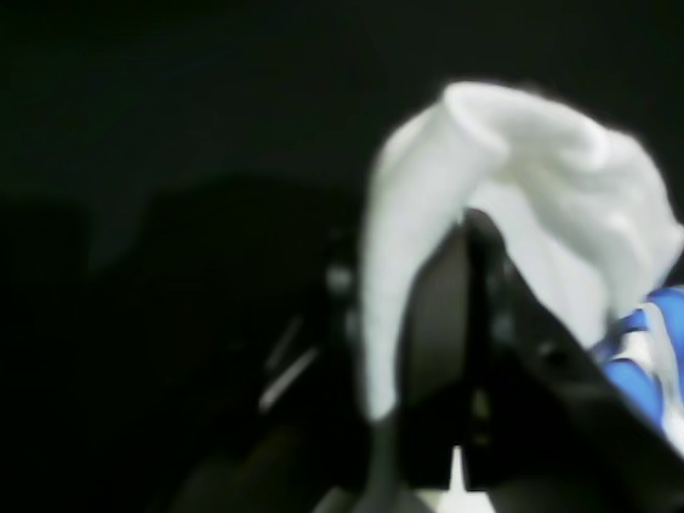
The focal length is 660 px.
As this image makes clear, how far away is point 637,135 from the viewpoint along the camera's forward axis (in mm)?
302

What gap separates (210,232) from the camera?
271mm

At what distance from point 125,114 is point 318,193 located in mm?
83

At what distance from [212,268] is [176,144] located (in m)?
0.054

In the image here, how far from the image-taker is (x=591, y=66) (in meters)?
0.309

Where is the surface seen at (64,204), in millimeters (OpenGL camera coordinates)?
(-106, 19, -269)

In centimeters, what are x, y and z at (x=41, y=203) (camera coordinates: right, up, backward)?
(-11.4, 2.0, -26.9)

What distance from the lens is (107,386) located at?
0.823ft

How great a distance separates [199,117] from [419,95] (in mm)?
94

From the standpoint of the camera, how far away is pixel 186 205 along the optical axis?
27.3 centimetres

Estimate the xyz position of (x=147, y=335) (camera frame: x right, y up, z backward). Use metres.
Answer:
(-0.073, -0.030, -0.257)

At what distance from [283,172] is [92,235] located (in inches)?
3.06

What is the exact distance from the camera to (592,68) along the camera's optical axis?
1.013 ft

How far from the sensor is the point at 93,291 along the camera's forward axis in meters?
0.260

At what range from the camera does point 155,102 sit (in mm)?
285

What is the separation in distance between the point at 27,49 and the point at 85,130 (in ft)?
0.138

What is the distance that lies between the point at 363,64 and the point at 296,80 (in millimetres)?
31

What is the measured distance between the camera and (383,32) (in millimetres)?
303
